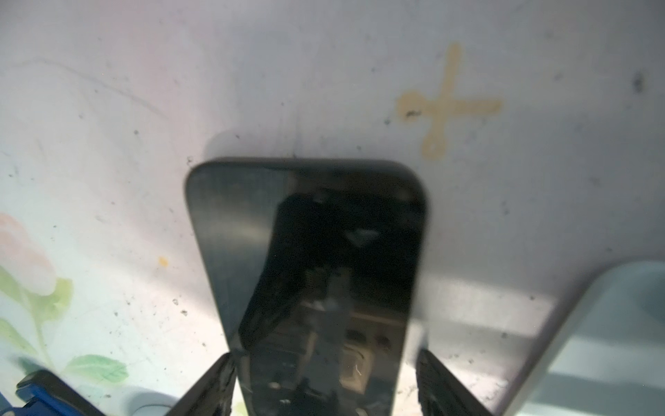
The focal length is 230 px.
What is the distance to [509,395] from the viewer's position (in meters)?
0.094

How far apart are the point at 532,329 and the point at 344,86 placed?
0.314 ft

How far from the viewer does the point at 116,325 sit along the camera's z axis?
12.5 cm

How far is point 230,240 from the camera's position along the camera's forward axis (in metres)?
0.081

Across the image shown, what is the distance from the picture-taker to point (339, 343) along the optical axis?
8.7 centimetres

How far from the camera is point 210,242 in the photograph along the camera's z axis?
0.275 feet

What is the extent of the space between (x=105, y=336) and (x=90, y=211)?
0.257 ft

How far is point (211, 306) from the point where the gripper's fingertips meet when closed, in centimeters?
5.4

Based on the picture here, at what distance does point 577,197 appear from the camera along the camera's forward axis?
0.061m

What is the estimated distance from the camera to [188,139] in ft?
0.242

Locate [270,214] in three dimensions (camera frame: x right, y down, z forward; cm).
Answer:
(-1.6, -0.4, 7.2)

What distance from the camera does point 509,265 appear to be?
72 millimetres

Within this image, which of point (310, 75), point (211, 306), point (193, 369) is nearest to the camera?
point (310, 75)

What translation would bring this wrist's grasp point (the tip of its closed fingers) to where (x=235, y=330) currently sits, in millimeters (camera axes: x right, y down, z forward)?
(-36, -11, 3)

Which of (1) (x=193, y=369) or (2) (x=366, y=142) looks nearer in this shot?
(2) (x=366, y=142)

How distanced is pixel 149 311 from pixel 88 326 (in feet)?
0.165

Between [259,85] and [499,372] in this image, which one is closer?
[259,85]

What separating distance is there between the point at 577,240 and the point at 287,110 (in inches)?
3.46

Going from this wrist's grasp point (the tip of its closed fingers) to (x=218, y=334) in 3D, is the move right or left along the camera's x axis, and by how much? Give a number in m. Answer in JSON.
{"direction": "left", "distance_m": 0.049}

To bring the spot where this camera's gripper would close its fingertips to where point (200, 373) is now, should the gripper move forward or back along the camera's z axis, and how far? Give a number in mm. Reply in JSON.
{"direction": "forward", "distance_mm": 35}

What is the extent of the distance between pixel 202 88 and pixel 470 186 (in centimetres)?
8.0

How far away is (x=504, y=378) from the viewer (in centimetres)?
9.1

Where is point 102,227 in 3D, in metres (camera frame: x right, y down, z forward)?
(-0.091, 0.000, 0.096)

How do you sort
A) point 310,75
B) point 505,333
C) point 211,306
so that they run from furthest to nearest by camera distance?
point 211,306 → point 505,333 → point 310,75

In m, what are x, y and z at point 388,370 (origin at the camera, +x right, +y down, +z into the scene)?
(0.026, 0.053, 0.093)

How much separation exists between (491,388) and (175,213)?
0.140 m

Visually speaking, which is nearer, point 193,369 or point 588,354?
point 588,354
